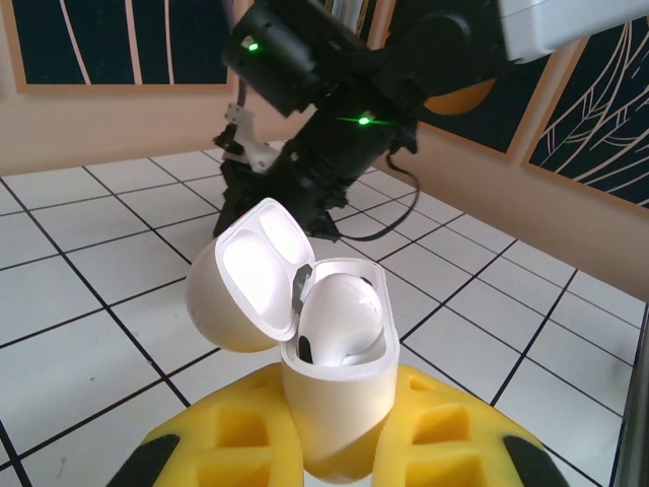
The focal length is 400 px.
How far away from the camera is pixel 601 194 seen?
64.4 centimetres

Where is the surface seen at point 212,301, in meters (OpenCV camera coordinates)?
(-0.019, 0.010, 0.070)

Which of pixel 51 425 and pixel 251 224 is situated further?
pixel 51 425

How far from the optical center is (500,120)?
0.71 meters

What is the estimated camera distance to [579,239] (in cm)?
68.0

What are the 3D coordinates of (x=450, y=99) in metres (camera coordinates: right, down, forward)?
(0.243, -0.277, 0.758)

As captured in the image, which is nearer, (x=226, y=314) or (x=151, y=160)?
(x=226, y=314)

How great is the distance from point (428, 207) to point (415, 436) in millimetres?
680

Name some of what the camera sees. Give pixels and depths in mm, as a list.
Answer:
- white earbud (343, 317): 69 mm

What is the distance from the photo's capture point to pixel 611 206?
63.9cm

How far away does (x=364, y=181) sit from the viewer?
0.76 meters

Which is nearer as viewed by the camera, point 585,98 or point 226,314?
point 226,314

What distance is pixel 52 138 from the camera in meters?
0.54

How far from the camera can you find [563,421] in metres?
0.36

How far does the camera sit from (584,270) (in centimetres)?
68.8

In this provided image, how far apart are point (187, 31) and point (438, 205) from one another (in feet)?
1.67

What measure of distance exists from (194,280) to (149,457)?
29 millimetres

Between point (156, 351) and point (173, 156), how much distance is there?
426mm
